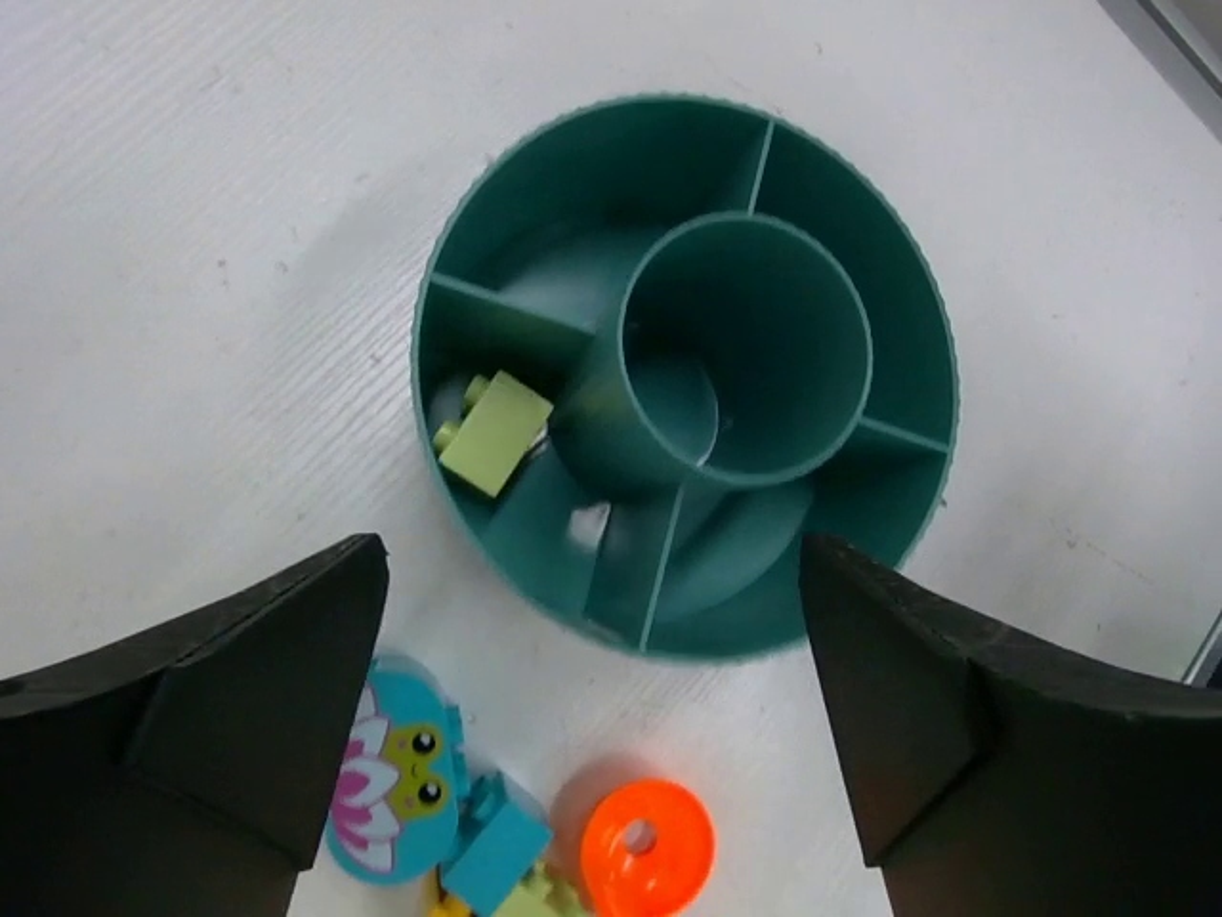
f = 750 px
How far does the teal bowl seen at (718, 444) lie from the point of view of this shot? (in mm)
266mm, roughly.
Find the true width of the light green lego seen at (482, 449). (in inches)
That'd be about 0.8in.
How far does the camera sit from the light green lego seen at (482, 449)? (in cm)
The depth is 21.3cm.
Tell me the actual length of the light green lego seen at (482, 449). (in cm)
I make the light green lego seen at (482, 449) about 3.2cm.
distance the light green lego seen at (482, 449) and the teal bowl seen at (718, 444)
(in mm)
Roughly 92mm.
